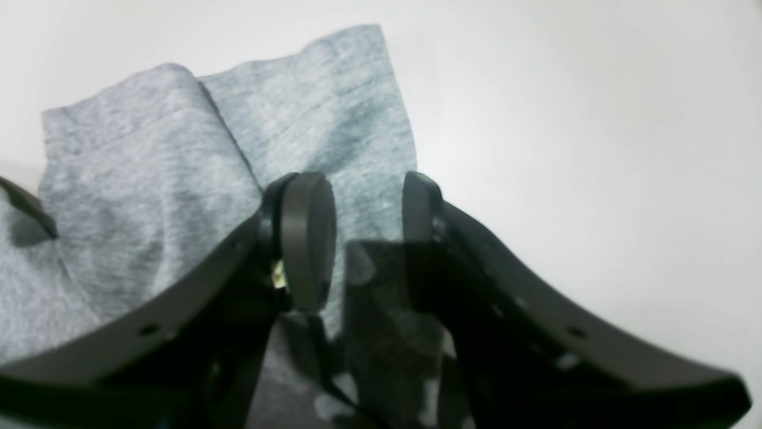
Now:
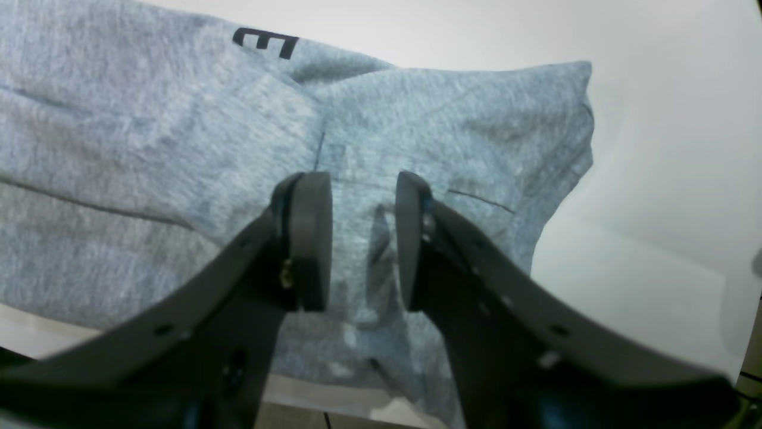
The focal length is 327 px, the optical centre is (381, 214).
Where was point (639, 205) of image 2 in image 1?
out of view
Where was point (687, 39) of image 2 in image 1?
out of view
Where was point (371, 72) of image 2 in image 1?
out of view
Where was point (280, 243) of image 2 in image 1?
on the gripper
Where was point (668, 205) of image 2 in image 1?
out of view
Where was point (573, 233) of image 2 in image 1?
out of view
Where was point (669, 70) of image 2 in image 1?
out of view
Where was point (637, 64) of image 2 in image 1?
out of view
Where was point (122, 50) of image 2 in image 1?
out of view
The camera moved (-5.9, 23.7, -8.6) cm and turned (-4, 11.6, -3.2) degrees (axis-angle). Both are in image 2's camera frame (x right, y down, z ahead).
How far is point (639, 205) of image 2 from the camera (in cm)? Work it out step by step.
Same point in image 1: out of view, so can't triangulate
Depth by eye: about 23.1 cm
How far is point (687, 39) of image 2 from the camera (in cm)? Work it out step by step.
Same point in image 1: out of view, so can't triangulate
Depth by eye: about 22.9 cm
